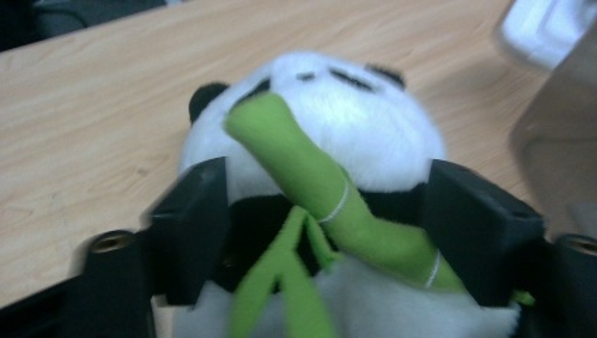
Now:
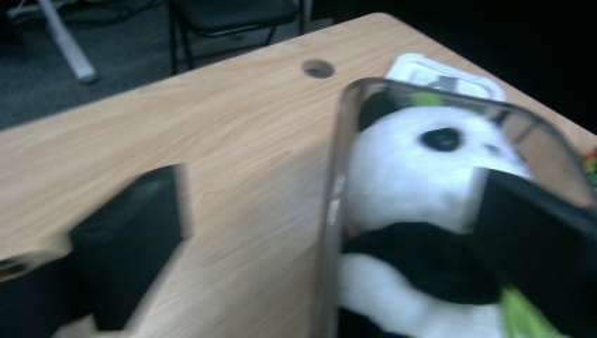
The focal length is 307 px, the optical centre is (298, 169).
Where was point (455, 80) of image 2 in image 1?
out of view
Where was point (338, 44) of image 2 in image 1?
out of view
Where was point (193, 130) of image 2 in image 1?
[307, 23]
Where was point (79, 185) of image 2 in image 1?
[197, 66]
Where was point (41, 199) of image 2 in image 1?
[165, 76]
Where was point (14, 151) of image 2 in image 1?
[141, 33]
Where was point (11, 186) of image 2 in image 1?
[140, 63]
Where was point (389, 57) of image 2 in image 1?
out of view
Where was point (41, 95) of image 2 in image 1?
hidden
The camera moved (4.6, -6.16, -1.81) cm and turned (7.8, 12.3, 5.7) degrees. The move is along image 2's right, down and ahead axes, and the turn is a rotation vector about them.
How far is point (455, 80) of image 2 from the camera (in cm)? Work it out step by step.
Match in image 1: out of view, so can't triangulate
Depth ≈ 46.0 cm
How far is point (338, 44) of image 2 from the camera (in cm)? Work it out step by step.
Match in image 1: out of view, so can't triangulate
Depth ≈ 50.8 cm
